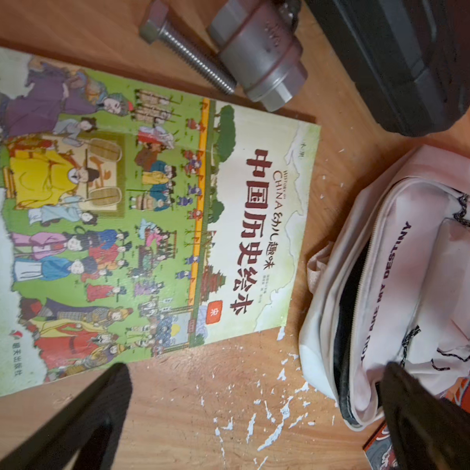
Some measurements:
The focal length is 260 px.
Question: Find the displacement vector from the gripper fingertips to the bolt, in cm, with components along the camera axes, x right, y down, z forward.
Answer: (-5.4, -15.7, 5.5)

